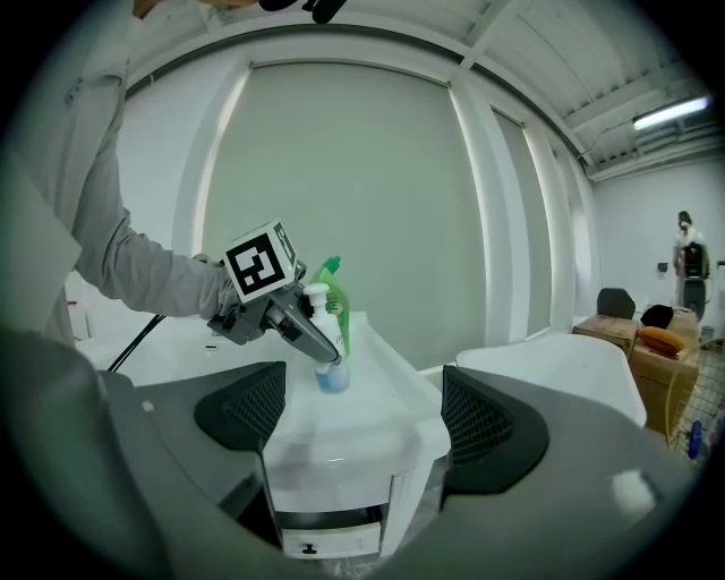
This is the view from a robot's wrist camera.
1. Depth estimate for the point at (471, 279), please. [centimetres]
86.9 centimetres
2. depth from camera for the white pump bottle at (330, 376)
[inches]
9.0 inches
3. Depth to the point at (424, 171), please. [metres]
0.795 metres
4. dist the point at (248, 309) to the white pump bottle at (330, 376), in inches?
5.7 inches
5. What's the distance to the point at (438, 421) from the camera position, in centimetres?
14.9 centimetres
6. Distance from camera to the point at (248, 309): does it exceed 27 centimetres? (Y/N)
N
